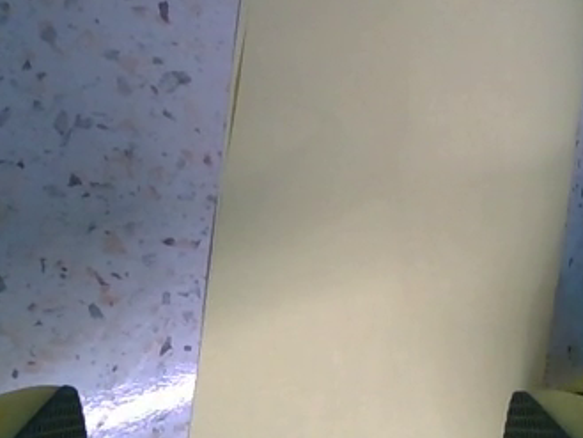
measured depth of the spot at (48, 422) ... 8.3 centimetres
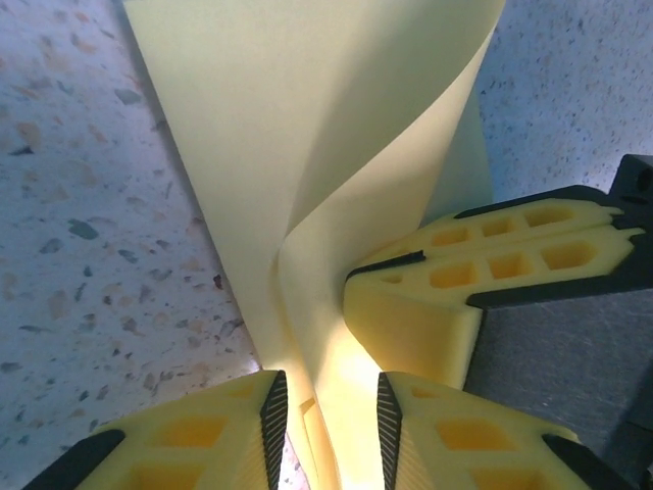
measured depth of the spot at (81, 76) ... 7.0 centimetres
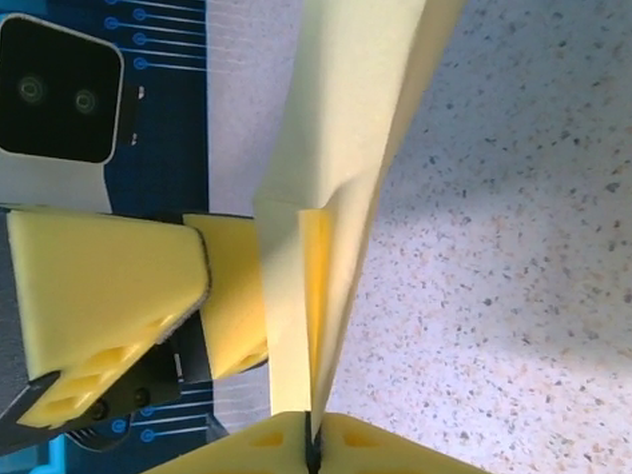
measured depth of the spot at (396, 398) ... 28.5 centimetres
